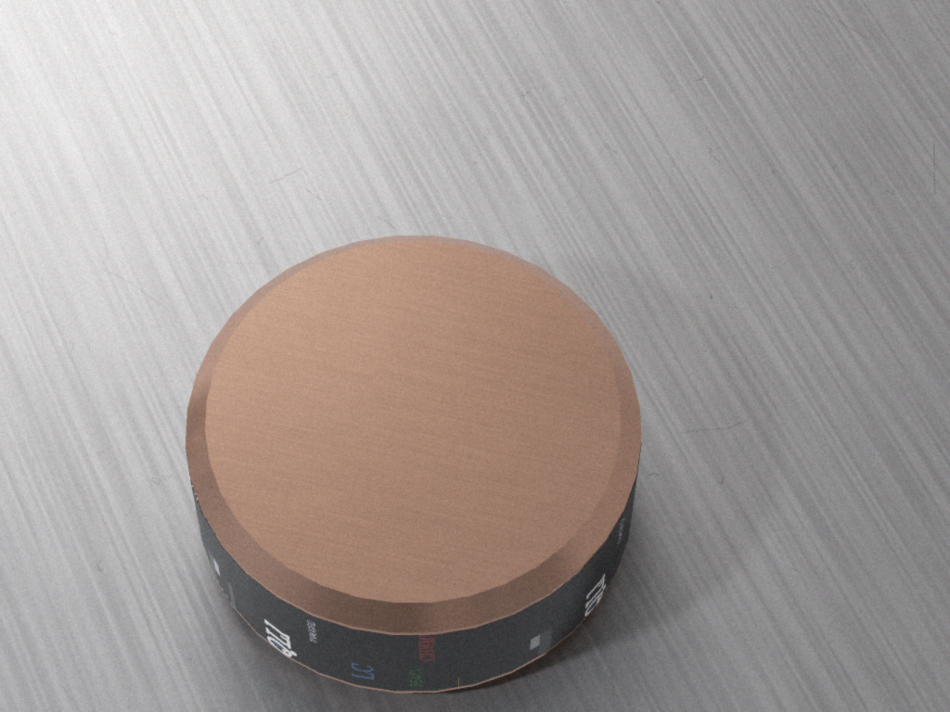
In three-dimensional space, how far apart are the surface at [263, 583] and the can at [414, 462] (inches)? Around 1.4 in, point to point.
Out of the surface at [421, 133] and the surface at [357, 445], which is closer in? The surface at [357, 445] is the nearer one.
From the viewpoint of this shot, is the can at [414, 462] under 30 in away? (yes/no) Yes.
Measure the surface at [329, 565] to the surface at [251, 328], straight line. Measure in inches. I get 2.0 in.
